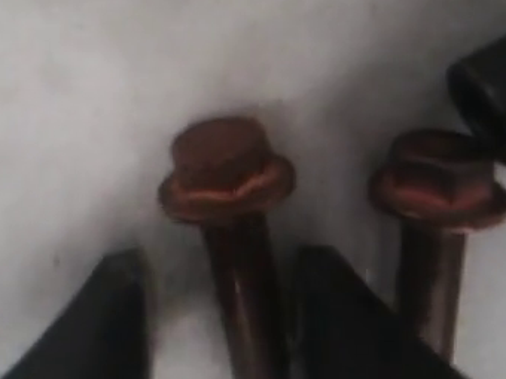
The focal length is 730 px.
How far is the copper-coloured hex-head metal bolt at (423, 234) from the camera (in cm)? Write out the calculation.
Physical size ≈ 2.8 cm
Edge pixels: (397, 303), (463, 134)
Size in the image = √((463 - 397)² + (303 - 134)²) = 181 px
Depth = focal length · physical size / size in the image = 730 · 2.8 / 181 = 11.3 cm
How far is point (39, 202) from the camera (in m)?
0.112
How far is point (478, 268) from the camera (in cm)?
12.5
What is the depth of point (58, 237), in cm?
11.4
